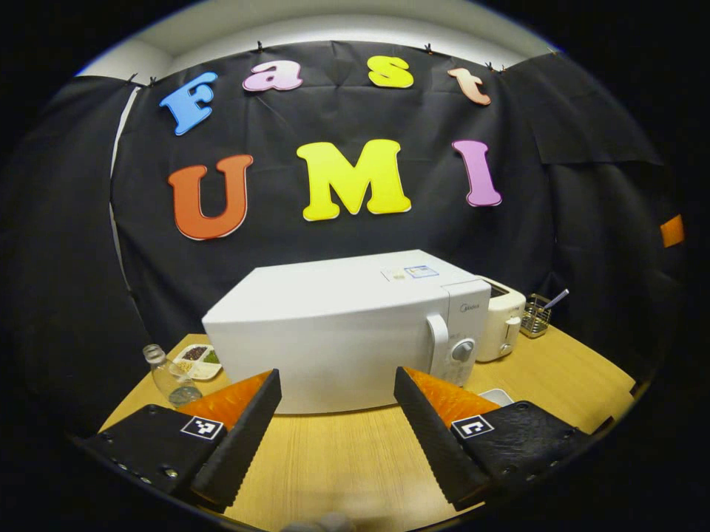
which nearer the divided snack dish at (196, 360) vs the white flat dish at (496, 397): The white flat dish.
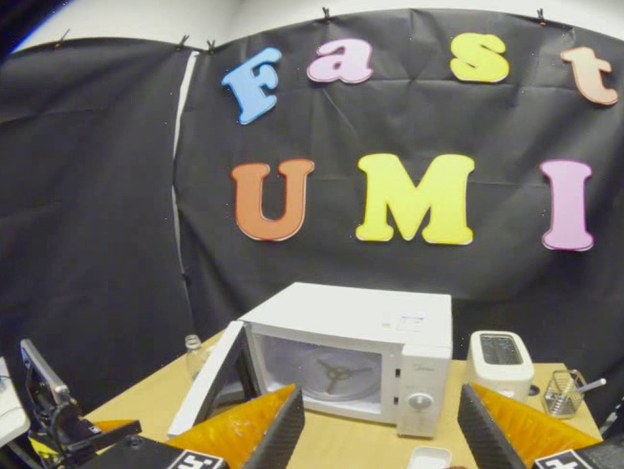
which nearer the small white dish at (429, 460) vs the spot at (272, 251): The small white dish at (429, 460).
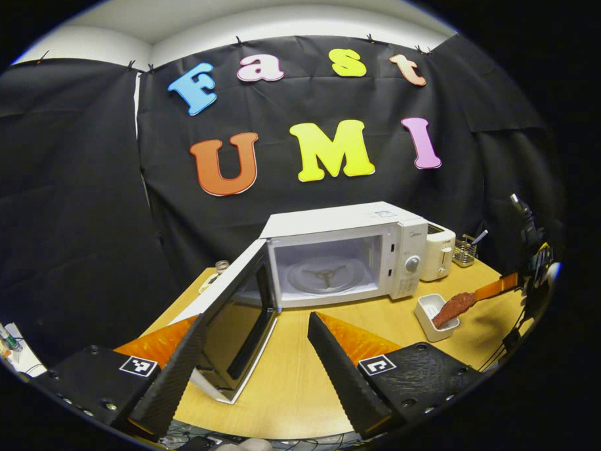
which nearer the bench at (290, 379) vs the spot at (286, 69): The bench at (290, 379).
